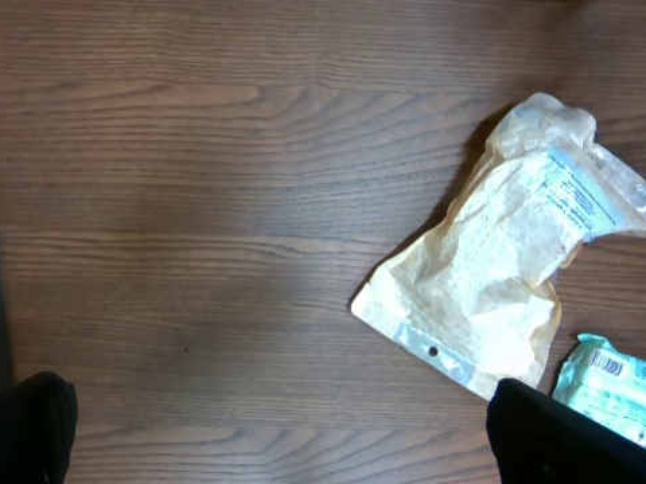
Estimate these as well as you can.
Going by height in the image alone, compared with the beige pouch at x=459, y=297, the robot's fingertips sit lower.
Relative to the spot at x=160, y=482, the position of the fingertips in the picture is higher.
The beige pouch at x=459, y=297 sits 0.274m from the gripper's fingertips.
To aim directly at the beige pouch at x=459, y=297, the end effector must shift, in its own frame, down.
